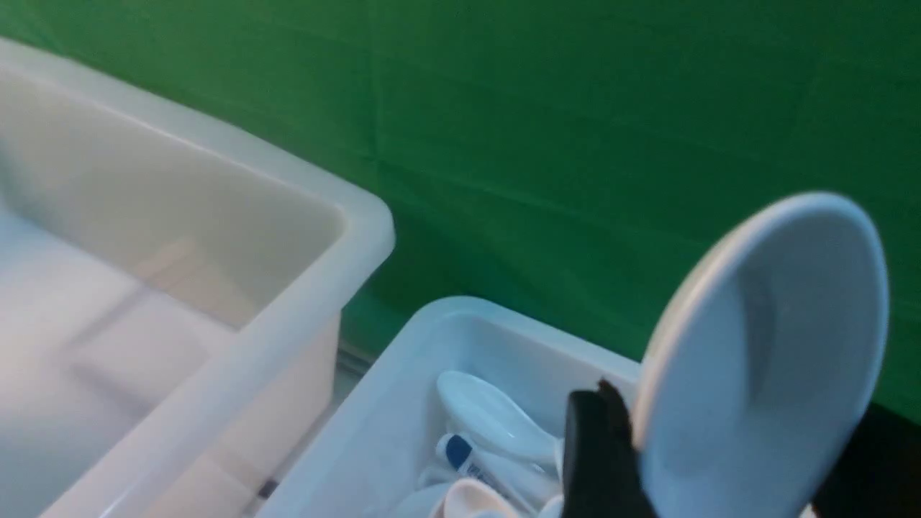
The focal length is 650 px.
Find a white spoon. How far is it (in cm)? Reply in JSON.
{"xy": [484, 411], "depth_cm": 33.8}
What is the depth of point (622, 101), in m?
0.26
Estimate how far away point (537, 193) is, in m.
0.31
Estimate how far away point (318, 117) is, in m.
0.35
